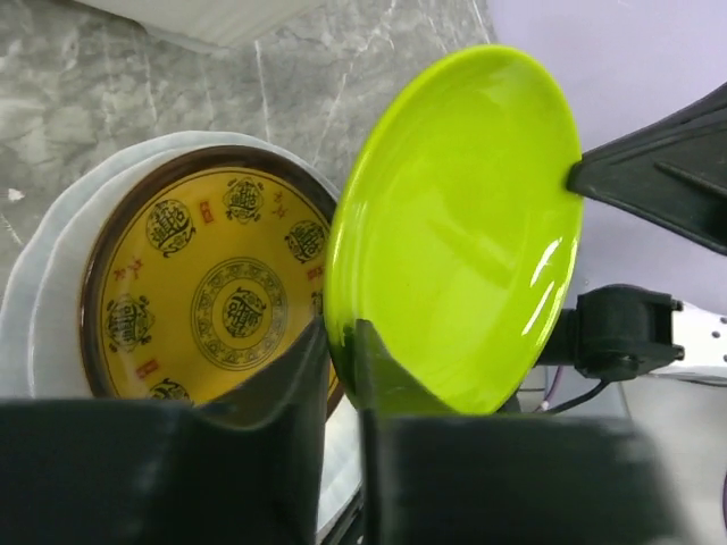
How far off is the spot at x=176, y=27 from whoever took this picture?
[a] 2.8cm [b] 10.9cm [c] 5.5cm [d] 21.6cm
[d] 21.6cm
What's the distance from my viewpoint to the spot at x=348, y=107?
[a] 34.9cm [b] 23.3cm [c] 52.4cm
[a] 34.9cm
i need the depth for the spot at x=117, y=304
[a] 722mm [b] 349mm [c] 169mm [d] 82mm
[c] 169mm
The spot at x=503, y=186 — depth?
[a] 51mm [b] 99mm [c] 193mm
[c] 193mm
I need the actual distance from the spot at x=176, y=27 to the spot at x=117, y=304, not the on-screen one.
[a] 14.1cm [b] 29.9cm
[a] 14.1cm
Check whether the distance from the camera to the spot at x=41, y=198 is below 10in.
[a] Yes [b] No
[a] Yes
